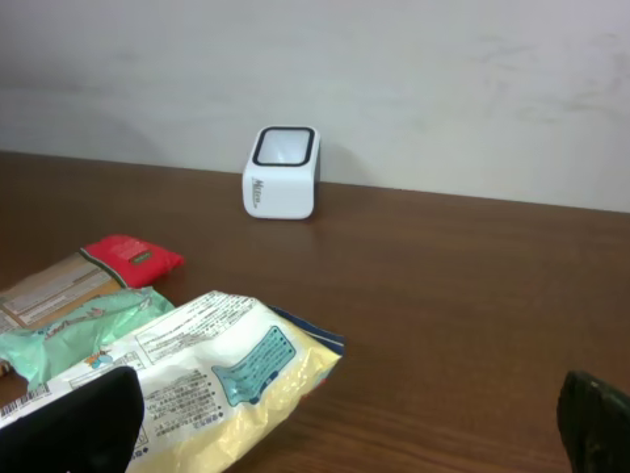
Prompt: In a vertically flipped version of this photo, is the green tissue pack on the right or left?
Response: left

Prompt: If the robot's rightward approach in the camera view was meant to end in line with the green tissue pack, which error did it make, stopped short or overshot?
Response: overshot

